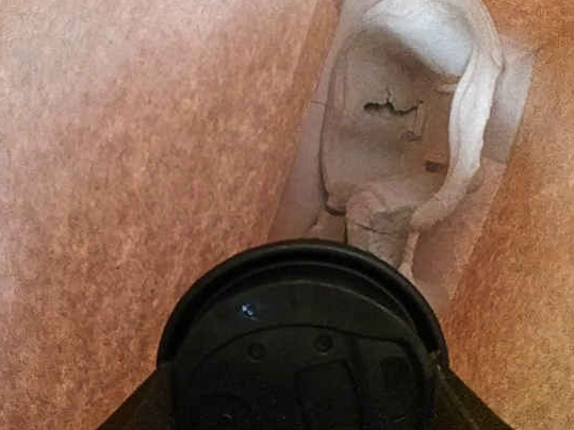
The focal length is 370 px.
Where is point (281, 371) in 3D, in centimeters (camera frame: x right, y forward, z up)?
(-0.1, 8.2, -3.7)

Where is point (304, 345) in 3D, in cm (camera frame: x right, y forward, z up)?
(0.4, 8.3, -3.1)

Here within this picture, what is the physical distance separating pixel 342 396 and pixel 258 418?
2.1cm

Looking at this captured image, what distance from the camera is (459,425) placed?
6.2cm

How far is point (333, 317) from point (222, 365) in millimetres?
29

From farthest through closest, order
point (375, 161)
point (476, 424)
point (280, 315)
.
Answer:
point (375, 161), point (280, 315), point (476, 424)

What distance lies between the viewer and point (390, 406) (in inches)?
3.01

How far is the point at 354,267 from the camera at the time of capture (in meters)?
0.095

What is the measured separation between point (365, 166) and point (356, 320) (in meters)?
0.130

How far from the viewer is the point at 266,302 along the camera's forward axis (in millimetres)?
86

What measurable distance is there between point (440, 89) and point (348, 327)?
0.158m

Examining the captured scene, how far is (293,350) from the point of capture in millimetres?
83

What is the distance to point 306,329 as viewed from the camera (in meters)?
0.084

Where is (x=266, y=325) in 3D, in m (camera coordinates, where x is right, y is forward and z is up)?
(-0.005, 0.085, -0.026)

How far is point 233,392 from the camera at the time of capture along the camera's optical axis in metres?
0.080

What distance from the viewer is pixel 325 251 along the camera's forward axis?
94 millimetres

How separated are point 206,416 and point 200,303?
3.0cm

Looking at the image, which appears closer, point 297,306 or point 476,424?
point 476,424

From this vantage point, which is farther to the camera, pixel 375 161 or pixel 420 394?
pixel 375 161

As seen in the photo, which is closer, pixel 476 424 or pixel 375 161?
pixel 476 424

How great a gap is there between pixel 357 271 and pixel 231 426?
50 millimetres

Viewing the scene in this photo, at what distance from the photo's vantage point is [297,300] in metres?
0.086

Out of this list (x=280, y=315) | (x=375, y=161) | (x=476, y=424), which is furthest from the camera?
(x=375, y=161)
